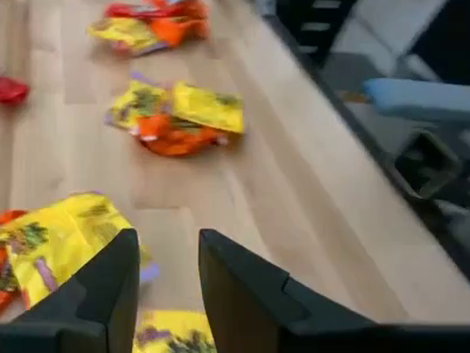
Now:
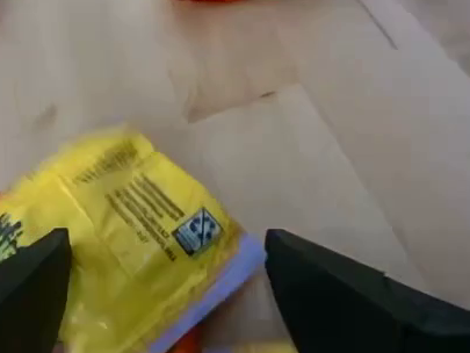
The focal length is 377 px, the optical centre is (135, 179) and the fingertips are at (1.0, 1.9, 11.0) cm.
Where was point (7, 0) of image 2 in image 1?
[40, 107]
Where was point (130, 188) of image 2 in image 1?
[104, 227]
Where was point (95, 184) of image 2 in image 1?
[86, 219]
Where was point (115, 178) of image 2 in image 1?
[96, 219]
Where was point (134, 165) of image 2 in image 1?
[107, 216]
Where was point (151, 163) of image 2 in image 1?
[116, 218]
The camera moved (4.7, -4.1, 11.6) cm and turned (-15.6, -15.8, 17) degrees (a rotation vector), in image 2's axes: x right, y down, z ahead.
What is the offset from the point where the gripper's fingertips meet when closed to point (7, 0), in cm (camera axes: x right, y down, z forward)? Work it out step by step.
Same point in image 1: (40, 107)
Lens distortion: small
Corrected for the turn = (40, 107) rotated by (15.6, 15.8, -17) degrees = (108, 16)
Parallax in x = 108 − 7 = 101 px
Pixels from centre = 108 − 135 = -27 px
Depth = (focal length × move right − pixels from centre × move ahead) / parallax = (377 × 4.7 − (-27) × 11.6) / 101 = (1771.9 − (-313.2)) / 101 = 2085.1 / 101 = 20.6 cm
Right of the camera = (x − centre x) × depth / focal length = (7 − 135) × 20.6 / 377 = -7.0 cm
Down from the camera = (y − centre y) × depth / focal length = (0 − 179) × 20.6 / 377 = -9.8 cm
Offset = (right, down, depth) − fingertips = (-7.0, -9.8, 20.6) − (1.0, 1.9, 11.0) = (-8.0, -11.7, 9.6) cm
Between the fingers? no
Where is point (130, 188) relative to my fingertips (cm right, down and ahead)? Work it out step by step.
Same point in image 1: (104, 227)
Lens distortion: small
Corrected for the turn = (104, 227) rotated by (15.6, 15.8, -17) degrees = (208, 116)
Parallax in x = 208 − 130 = 78 px
Pixels from centre = 208 − 135 = 73 px
Depth = (focal length × move right − pixels from centre × move ahead) / parallax = (377 × 4.7 − 73 × 11.6) / 78 = (1771.9 − 846.8) / 78 = 925.1 / 78 = 11.9 cm
Right of the camera = (x − centre x) × depth / focal length = (130 − 135) × 11.9 / 377 = -0.2 cm
Down from the camera = (y − centre y) × depth / focal length = (188 − 179) × 11.9 / 377 = 0.3 cm
Offset = (right, down, depth) − fingertips = (-0.2, 0.3, 11.9) − (1.0, 1.9, 11.0) = (-1.2, -1.6, 0.9) cm
Between the fingers? maybe
